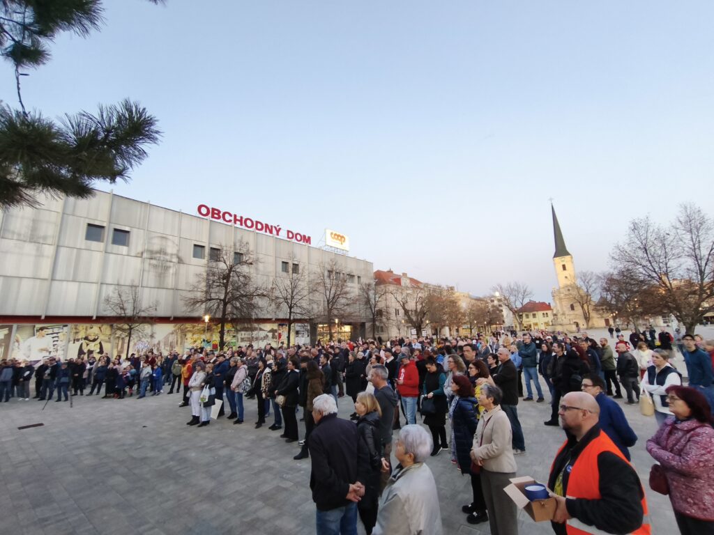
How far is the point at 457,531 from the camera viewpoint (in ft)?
13.1

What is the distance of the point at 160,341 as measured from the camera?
1096 inches

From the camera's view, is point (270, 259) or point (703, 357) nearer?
point (703, 357)

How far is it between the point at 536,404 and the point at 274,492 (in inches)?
363

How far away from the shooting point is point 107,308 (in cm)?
2502

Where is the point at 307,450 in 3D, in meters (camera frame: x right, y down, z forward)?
(-1.14, 4.17, 7.01)

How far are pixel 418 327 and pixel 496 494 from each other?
45724 millimetres

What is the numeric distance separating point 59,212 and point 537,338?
35.1 meters

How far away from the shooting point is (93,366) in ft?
57.9

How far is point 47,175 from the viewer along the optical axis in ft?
14.5

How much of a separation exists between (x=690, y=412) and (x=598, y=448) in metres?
1.47

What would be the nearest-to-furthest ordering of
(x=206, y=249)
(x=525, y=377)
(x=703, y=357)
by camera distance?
(x=703, y=357), (x=525, y=377), (x=206, y=249)

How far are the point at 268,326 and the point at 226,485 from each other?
106 feet

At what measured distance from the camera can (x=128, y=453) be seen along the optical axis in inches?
288

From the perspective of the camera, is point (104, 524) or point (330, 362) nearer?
point (104, 524)

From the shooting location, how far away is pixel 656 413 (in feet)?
18.6

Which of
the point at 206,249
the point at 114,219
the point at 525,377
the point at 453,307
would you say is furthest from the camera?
the point at 453,307

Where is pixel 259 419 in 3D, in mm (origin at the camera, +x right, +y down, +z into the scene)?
(-2967, 4647, 9375)

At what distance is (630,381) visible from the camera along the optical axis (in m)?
9.73

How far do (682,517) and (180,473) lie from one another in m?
7.54

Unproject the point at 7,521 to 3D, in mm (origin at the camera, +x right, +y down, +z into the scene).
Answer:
(-5279, 3837, 4641)

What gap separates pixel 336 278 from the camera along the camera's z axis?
146ft

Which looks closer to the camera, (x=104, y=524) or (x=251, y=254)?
(x=104, y=524)
